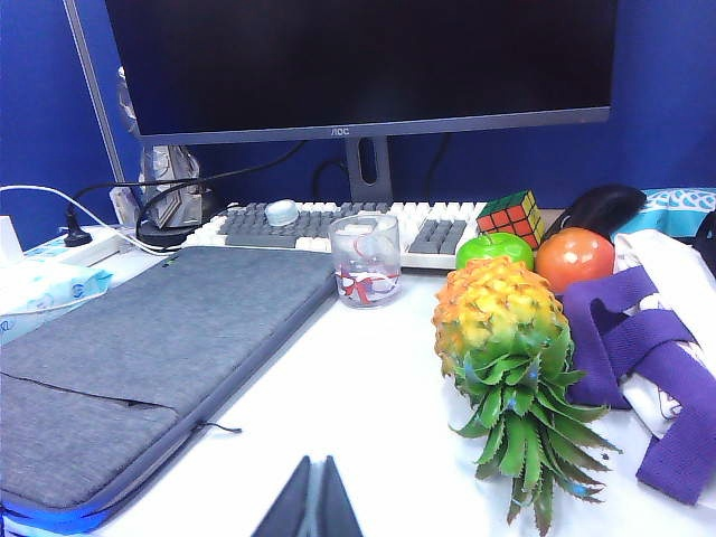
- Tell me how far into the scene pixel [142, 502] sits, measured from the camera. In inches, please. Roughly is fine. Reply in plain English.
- Pixel [142, 502] sits about 14 inches away.
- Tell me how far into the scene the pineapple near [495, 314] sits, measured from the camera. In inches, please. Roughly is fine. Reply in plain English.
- The pineapple near [495, 314] sits about 13 inches away.
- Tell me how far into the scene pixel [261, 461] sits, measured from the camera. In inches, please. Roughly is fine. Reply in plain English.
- Pixel [261, 461] sits about 15 inches away.
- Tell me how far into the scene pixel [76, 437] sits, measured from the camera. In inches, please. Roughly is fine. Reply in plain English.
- Pixel [76, 437] sits about 15 inches away.
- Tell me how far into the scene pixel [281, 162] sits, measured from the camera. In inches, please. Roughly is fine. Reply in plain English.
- Pixel [281, 162] sits about 33 inches away.
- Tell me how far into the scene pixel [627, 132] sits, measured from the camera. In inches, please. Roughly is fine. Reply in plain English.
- Pixel [627, 132] sits about 26 inches away.
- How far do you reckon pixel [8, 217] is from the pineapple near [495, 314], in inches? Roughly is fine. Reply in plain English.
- Best guess: 28 inches.
